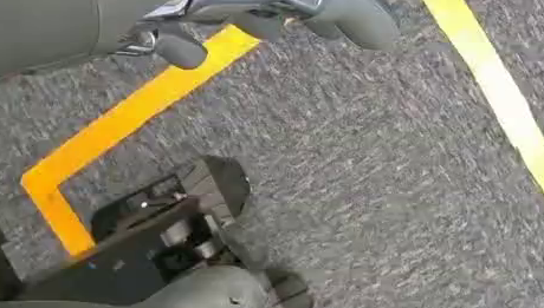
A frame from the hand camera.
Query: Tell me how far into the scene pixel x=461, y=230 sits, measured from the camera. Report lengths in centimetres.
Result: Around 37.0 centimetres.
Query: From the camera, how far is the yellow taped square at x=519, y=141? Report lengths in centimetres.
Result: About 35.6 centimetres from the camera.
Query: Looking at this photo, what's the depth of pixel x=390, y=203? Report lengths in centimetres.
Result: Roughly 36.8 centimetres.
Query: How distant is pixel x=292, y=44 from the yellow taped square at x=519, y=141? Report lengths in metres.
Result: ~0.173 metres
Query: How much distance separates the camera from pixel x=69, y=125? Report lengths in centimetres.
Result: Depth: 35.9 centimetres.
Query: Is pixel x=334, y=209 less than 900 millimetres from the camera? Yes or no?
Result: yes
